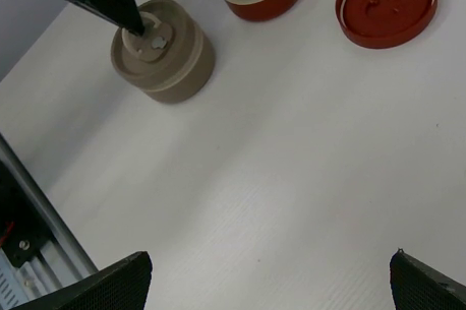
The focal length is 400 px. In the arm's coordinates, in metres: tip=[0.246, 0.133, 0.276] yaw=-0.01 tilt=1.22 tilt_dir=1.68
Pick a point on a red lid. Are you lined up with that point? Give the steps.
Red lid: pixel (387, 0)
Spot straight below the gripper: (357, 309)
Gap right in the image ≈ 0.059 m
Gap up in the image ≈ 0.355 m
Image right, in the arm's axes = (cos(yaw), sin(yaw)) = (cos(-0.01), sin(-0.01)) = (1.000, -0.010)
Image up, in the arm's axes = (-sin(yaw), cos(yaw)) = (0.010, 1.000)
Move = gap right × image right + gap up × image up = 0.059 × (1.000, -0.010) + 0.355 × (0.010, 1.000) = (0.063, 0.354) m
Target = tip + move = (0.246, 0.133) + (0.063, 0.354) = (0.309, 0.487) m
Distance to move = √(0.063² + 0.354²) = 0.360 m
Lined up (within 0.02 m)? 0.360 ≥ 0.02, so no
